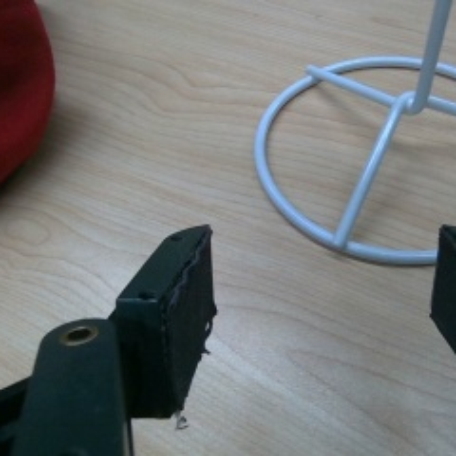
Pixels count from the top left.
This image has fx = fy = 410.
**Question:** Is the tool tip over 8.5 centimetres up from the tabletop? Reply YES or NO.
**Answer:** NO.

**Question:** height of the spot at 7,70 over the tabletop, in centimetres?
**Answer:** 4.1 centimetres.

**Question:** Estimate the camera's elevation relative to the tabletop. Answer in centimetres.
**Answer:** 14.5 centimetres.

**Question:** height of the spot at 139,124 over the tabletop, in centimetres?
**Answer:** 0.0 centimetres.

